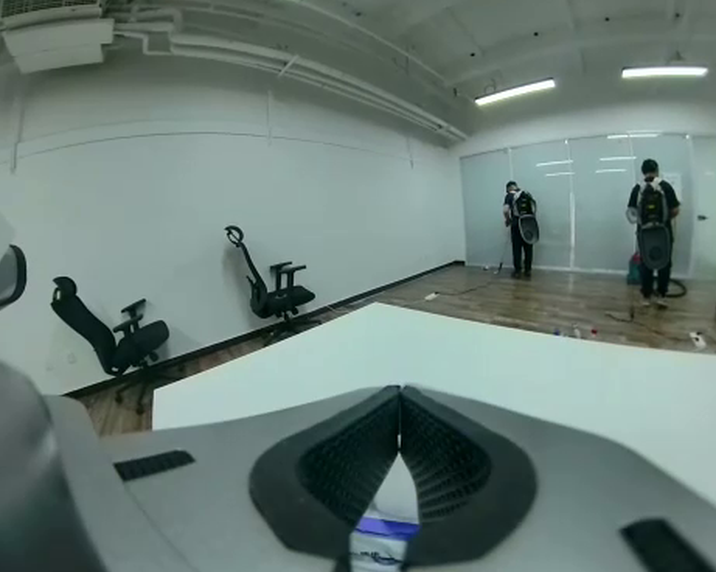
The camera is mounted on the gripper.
Q: depth from camera for pixel <285, 179>
A: 242 centimetres
Q: Checking: how far is pixel <350, 261> from my camera right now?
A: 303 centimetres
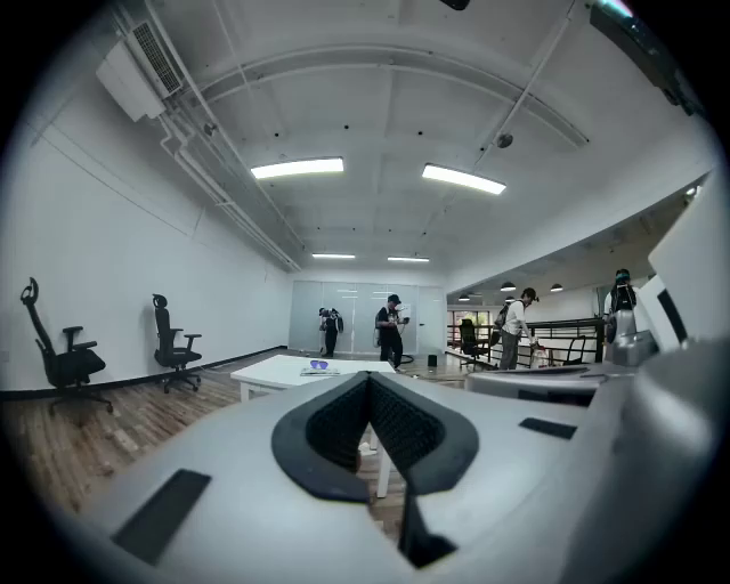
Q: depth from camera for the pack @ <319, 368>
A: 91 centimetres
Q: Checking: how far is pixel <495, 294> from my camera right now?
A: 557 centimetres
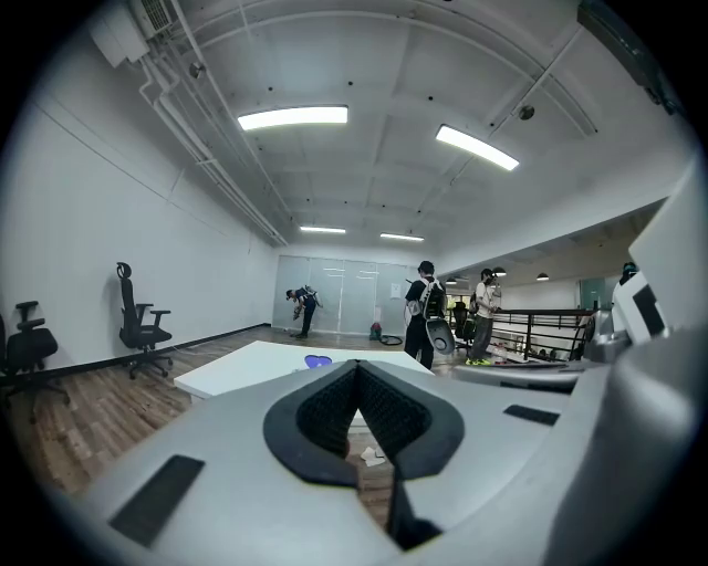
Q: depth from camera for pixel <429, 215>
A: 436 centimetres
Q: Checking: how far is pixel <391, 331> from my camera right now?
A: 498 centimetres
